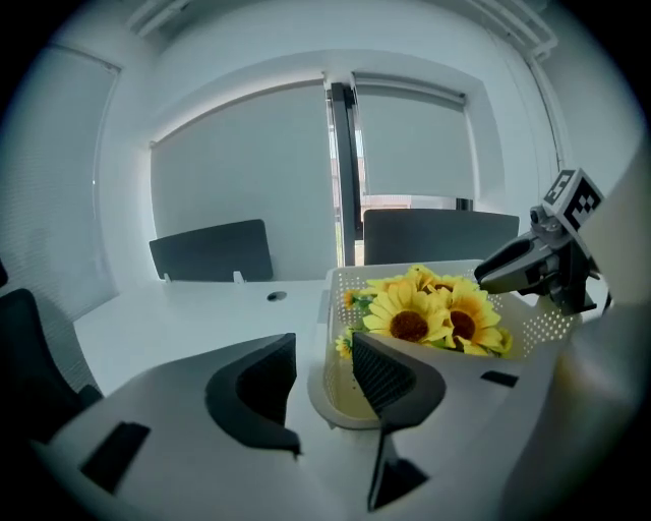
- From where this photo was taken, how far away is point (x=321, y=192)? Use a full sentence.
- The z-distance from the camera to point (x=321, y=192) is 64.8cm.
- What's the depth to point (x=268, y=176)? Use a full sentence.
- Along the camera's viewing axis, point (x=268, y=176) is 63.6cm out.
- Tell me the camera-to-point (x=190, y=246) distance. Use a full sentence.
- In camera coordinates, point (x=190, y=246) has a depth of 56.3cm.
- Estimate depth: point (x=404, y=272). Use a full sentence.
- Point (x=404, y=272) has a depth from the camera of 28.1cm.
